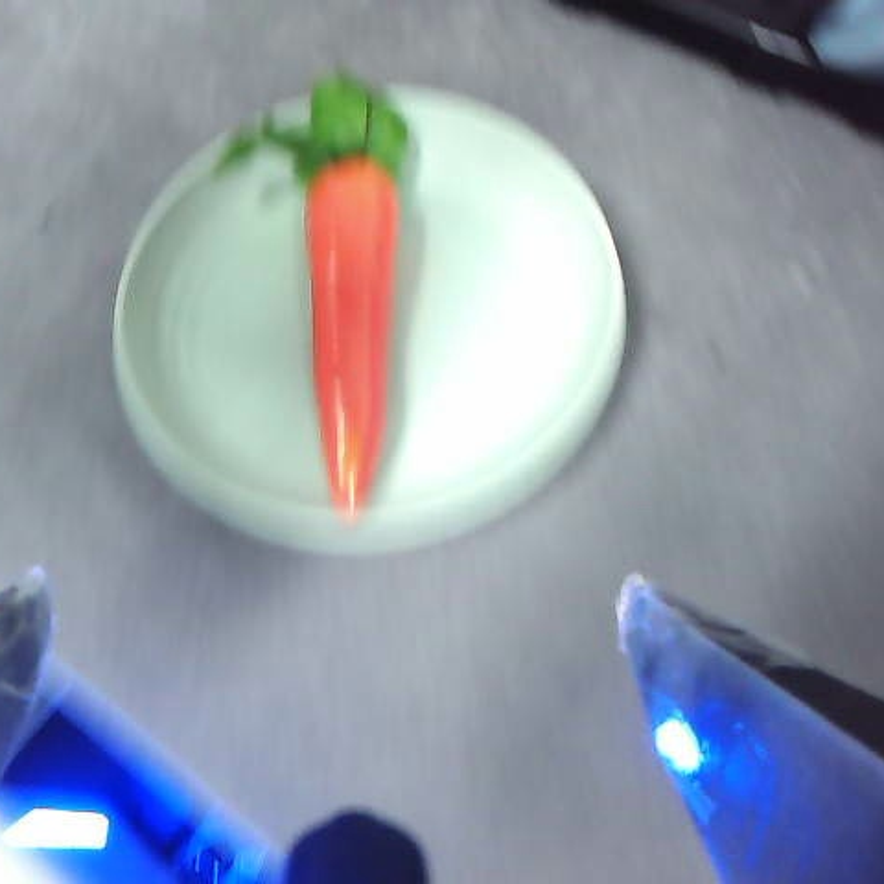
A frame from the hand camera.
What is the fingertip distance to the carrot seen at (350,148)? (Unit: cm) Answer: 25.5 cm
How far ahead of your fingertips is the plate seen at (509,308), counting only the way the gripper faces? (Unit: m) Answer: 0.218 m
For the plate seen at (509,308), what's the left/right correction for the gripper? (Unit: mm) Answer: right by 68 mm
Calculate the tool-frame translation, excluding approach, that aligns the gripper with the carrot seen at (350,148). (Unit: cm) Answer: right by 0.4 cm, then up by 6.0 cm
